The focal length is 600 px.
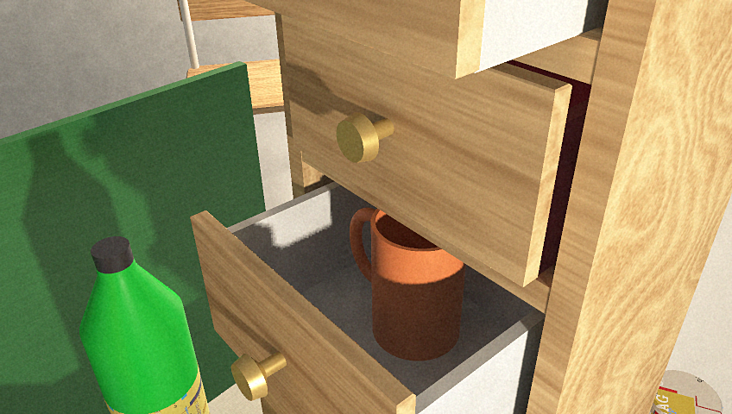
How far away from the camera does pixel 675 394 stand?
0.560m

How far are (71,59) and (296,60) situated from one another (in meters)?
2.616

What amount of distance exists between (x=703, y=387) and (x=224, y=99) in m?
0.800

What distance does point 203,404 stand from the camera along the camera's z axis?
23.52 inches

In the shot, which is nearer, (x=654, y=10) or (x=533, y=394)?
(x=654, y=10)

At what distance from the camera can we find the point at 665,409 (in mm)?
546

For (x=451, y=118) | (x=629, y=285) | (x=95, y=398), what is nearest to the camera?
(x=451, y=118)

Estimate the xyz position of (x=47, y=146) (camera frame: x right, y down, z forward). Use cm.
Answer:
(-43.9, -8.4, 83.1)

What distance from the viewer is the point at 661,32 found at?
8.90 inches

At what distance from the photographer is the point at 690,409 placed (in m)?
0.546

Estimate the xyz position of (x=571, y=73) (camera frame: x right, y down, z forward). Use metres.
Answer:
(0.086, -0.056, 0.251)

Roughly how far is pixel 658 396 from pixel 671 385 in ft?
0.068

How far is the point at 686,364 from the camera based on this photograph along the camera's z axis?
5.165 feet

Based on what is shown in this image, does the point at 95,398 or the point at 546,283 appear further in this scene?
the point at 95,398

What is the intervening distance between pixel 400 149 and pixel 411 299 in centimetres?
11.1

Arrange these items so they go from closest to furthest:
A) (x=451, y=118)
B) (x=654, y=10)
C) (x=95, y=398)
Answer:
(x=654, y=10)
(x=451, y=118)
(x=95, y=398)

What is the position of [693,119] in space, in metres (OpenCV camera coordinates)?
(0.156, -0.042, 0.286)

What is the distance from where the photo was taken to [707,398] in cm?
55.6

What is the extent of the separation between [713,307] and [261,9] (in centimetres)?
173.1

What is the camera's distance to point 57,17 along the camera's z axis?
252.6cm

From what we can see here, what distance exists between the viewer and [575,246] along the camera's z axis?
28.3 centimetres

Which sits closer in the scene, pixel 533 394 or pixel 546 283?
pixel 546 283

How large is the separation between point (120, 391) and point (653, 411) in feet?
1.581
